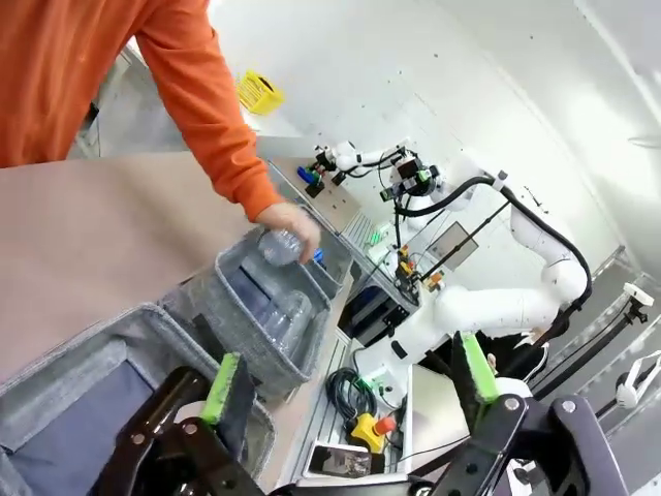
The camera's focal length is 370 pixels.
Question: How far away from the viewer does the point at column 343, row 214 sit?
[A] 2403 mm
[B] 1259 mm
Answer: [A]

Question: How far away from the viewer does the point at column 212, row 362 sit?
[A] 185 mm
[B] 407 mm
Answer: [B]

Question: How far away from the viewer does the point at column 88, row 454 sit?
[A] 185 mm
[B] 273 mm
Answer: [B]

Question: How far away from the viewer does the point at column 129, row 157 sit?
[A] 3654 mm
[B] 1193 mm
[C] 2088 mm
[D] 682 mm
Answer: [D]

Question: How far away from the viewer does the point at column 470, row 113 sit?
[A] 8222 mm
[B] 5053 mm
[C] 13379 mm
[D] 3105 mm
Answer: [D]

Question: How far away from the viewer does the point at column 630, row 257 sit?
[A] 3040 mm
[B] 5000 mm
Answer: [A]

